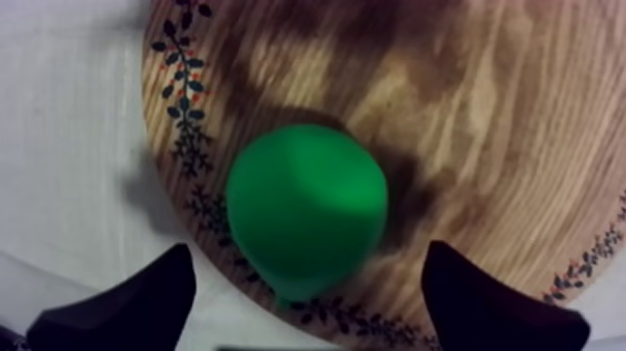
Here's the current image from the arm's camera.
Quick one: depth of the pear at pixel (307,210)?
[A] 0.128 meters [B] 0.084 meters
[A] 0.128 meters
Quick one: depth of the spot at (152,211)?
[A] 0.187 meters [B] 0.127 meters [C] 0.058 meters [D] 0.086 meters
[A] 0.187 meters
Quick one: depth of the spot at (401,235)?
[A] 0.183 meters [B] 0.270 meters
[A] 0.183 meters
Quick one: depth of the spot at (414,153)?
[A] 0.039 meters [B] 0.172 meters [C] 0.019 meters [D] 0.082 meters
[B] 0.172 meters
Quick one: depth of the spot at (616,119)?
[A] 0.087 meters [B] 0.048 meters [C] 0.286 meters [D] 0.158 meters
[D] 0.158 meters
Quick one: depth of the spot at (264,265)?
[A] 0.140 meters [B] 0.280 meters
[A] 0.140 meters
